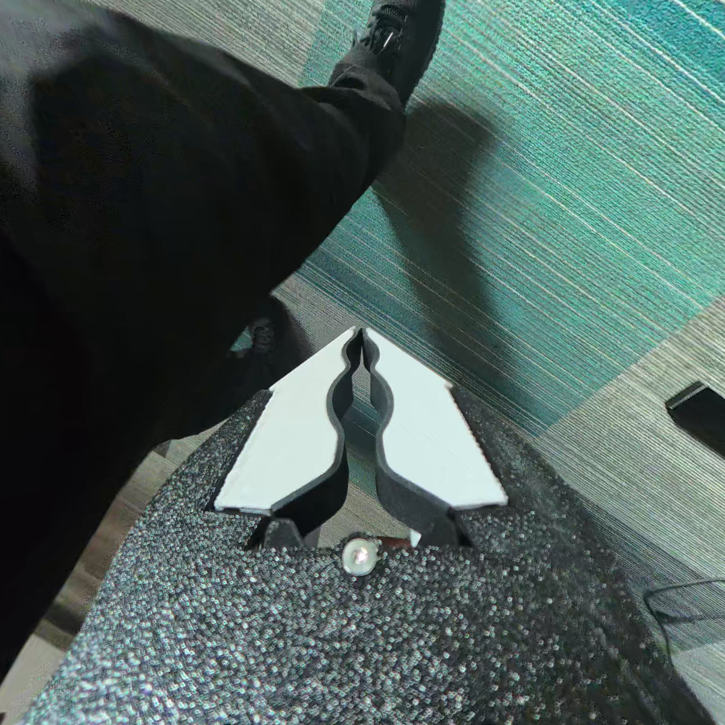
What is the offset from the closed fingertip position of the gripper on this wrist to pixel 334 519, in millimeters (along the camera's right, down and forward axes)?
(-105, 607, 1000)

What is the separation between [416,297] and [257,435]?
692mm

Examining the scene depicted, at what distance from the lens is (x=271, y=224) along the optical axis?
20.0 centimetres

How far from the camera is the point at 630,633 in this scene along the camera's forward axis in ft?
0.153

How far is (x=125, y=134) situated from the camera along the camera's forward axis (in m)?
0.117

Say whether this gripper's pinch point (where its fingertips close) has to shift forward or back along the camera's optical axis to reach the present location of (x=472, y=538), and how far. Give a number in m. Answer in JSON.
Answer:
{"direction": "back", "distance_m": 0.094}

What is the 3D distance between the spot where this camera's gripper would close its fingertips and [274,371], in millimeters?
772

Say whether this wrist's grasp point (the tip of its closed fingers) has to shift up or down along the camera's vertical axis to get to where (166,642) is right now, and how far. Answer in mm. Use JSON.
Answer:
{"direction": "down", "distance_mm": 53}

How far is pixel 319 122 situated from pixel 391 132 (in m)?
0.217

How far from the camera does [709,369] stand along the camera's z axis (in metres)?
0.646

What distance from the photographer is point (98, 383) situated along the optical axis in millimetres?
124

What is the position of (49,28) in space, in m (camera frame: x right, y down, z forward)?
(-0.109, -0.117, 0.106)

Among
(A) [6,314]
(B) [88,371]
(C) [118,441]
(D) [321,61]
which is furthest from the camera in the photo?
(D) [321,61]

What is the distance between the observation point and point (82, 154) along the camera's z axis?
10.6 cm

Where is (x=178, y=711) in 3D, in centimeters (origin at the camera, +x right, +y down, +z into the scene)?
(-2.2, 4.2, 3.7)

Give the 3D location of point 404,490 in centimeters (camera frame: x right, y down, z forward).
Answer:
(1.0, 2.9, 6.8)

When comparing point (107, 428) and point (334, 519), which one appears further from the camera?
point (334, 519)

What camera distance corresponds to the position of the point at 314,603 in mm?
46

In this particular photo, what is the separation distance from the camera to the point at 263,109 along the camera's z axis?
190 mm

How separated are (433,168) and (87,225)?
0.656m

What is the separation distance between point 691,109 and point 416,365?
0.770 meters

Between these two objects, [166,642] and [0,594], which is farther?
[0,594]

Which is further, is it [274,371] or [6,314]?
[274,371]

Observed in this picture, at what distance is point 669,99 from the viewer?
499mm

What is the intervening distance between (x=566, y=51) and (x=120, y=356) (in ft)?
2.536

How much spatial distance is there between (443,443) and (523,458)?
0.019 metres

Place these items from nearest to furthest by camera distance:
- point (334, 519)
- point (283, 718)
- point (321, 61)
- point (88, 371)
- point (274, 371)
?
1. point (283, 718)
2. point (88, 371)
3. point (321, 61)
4. point (274, 371)
5. point (334, 519)
